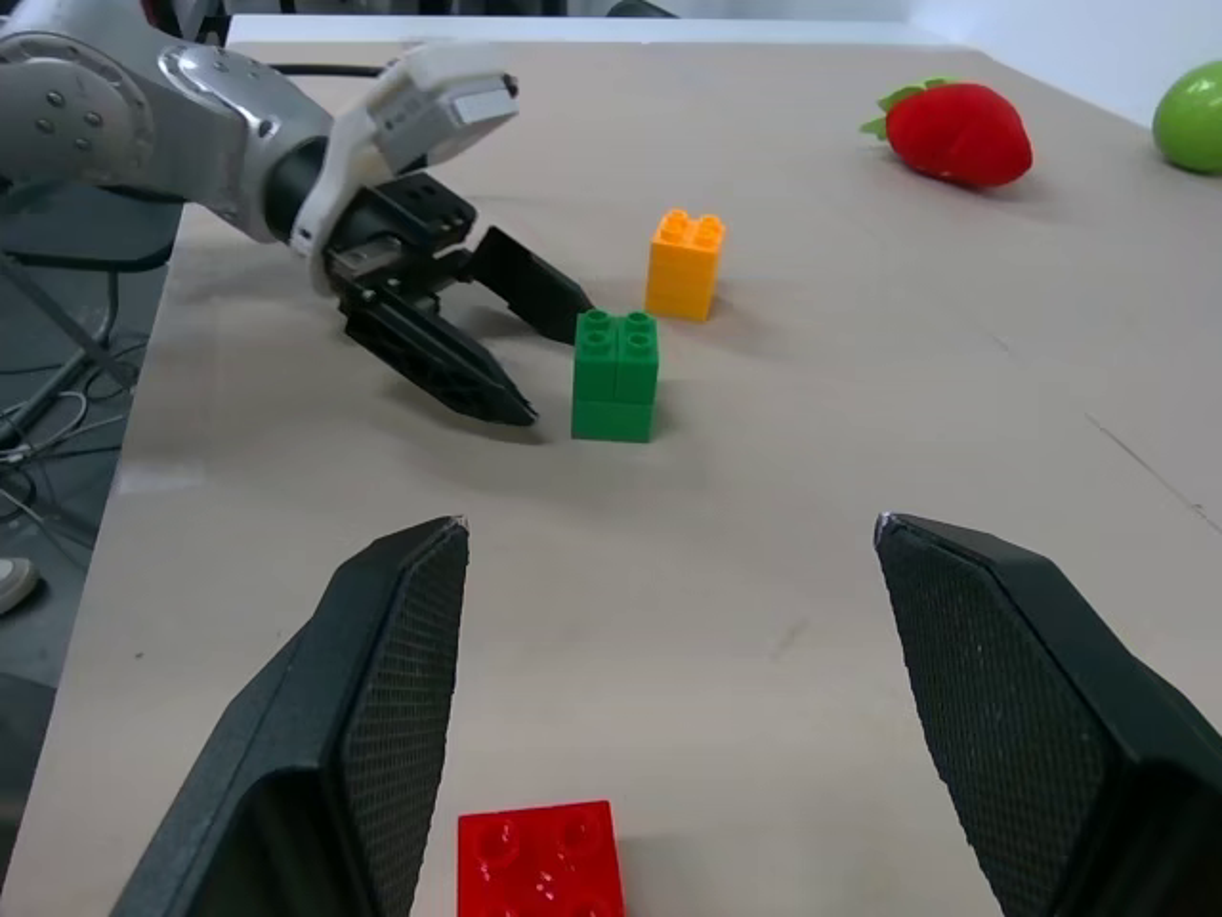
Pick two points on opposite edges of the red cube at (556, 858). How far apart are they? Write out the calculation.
Physical size ≈ 3.1 cm
Edge pixels: (459, 858), (617, 858)
Size in pixels = 617 - 459 = 158 px
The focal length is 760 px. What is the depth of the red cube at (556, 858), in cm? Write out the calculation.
Depth = focal length * physical size / size in pixels = 760 * 3.1 / 158 = 14.9 cm
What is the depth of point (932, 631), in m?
0.09
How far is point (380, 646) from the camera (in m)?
0.07
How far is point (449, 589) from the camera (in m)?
0.09
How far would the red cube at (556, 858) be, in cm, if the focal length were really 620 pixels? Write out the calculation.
Depth = focal length * physical size / size in pixels = 620 * 3.1 / 158 = 12.2 cm
